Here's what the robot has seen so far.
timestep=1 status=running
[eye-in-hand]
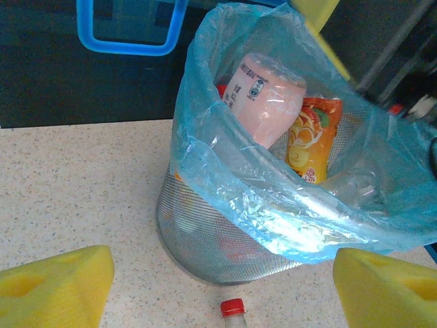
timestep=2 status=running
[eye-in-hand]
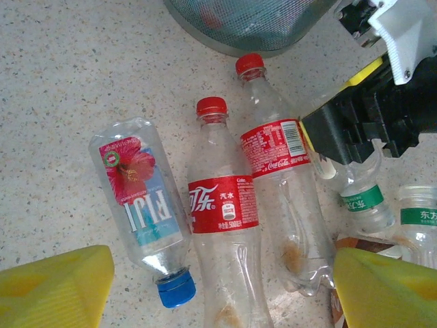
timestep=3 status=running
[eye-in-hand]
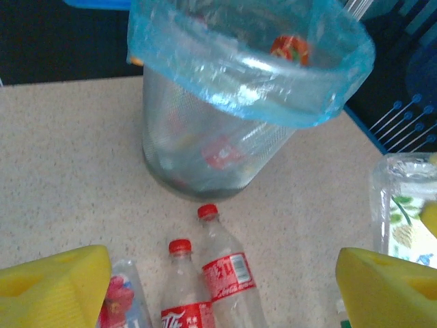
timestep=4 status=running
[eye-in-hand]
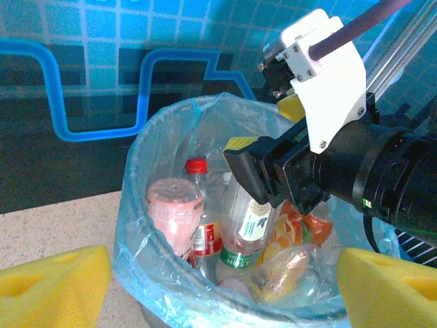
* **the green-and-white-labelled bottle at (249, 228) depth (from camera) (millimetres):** 314
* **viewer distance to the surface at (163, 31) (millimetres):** 342
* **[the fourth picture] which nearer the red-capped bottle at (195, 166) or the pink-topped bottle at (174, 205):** pink-topped bottle
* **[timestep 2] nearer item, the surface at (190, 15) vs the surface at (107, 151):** surface at (107, 151)
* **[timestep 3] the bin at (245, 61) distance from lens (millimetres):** 207
